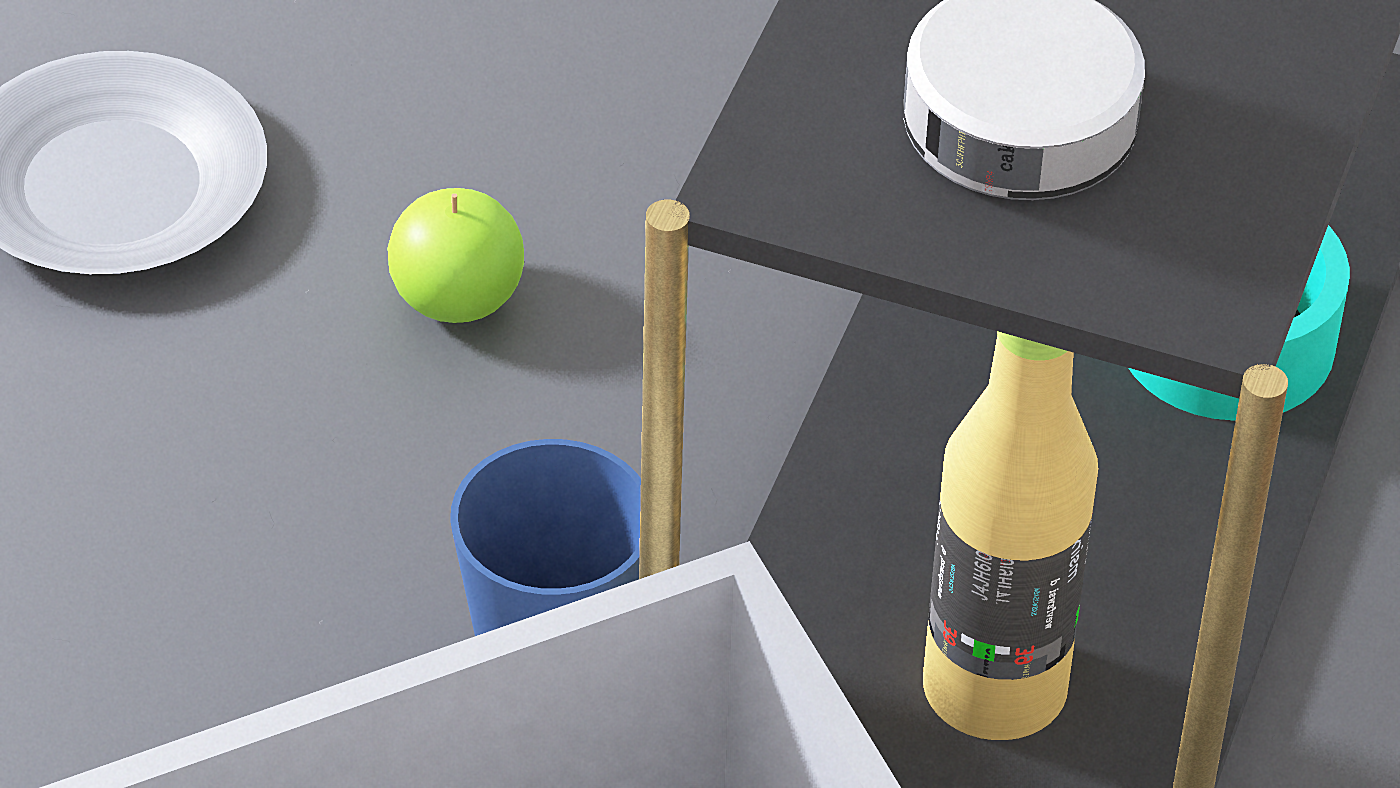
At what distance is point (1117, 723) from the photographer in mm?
1800

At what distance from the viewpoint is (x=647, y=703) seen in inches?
66.11

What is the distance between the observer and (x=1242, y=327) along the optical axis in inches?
60.29

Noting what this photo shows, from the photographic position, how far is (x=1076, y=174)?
5.118 feet

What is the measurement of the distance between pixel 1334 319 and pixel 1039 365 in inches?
11.41

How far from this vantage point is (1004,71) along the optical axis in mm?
1564

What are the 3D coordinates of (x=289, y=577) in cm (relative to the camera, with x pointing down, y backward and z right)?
(7.8, -185.8, -17.3)

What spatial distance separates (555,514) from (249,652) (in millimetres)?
144

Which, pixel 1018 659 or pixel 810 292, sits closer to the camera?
pixel 1018 659

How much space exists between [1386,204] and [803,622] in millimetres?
367

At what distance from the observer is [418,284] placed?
1.924 meters

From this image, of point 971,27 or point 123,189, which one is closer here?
point 971,27

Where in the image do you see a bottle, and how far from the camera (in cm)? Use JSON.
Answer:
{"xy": [1011, 548], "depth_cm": 170.3}

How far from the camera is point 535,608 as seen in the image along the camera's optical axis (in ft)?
5.684

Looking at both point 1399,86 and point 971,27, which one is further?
point 1399,86

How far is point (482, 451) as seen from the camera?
1907 mm

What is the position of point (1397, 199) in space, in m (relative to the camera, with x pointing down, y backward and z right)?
(-0.089, -2.004, 0.318)

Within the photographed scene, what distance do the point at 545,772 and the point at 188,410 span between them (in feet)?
1.049
